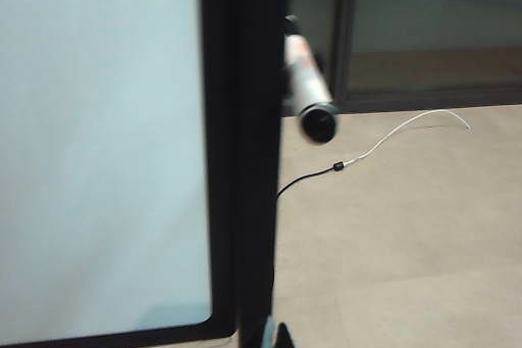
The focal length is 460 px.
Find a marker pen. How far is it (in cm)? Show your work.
Location: (307, 93)
Endpoints: (289, 87), (320, 73)
Apparent size = sqrt((320 - 289)**2 + (87 - 73)**2) = 34 px
True size ~ 1.5 cm
Depth = focal length * true size / apparent size = 460 * 1.5 / 34 = 20.3 cm
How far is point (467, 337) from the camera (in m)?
1.127
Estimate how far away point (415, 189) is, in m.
1.652
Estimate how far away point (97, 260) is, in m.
0.256
